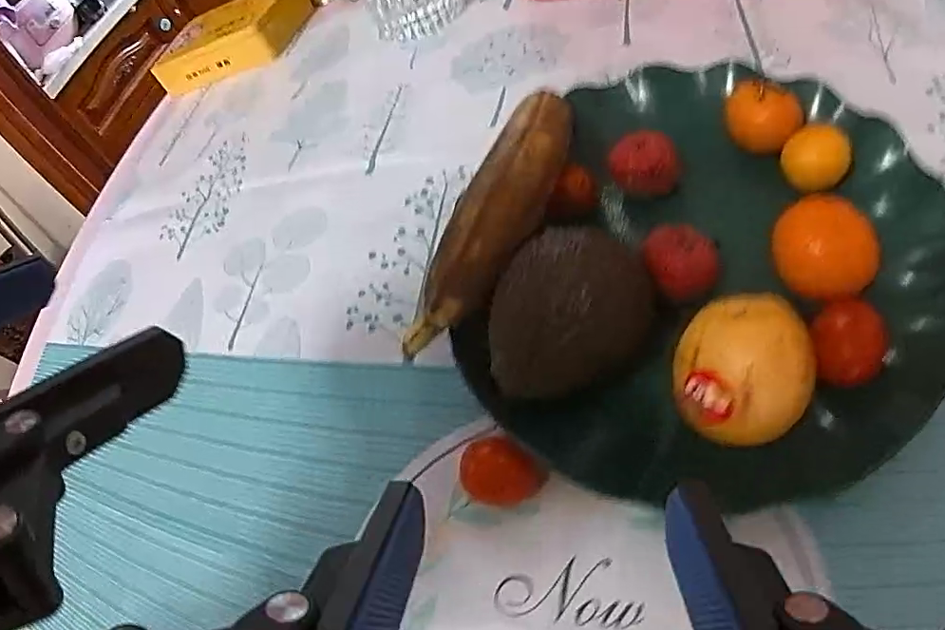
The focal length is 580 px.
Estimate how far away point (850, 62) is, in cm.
30.7
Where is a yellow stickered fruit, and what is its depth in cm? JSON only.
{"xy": [745, 364], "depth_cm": 17.9}
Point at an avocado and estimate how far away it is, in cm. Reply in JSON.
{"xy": [571, 313], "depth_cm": 20.4}
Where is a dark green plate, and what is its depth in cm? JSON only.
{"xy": [618, 437], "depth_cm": 22.1}
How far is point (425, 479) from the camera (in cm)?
24.7
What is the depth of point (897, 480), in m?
0.198
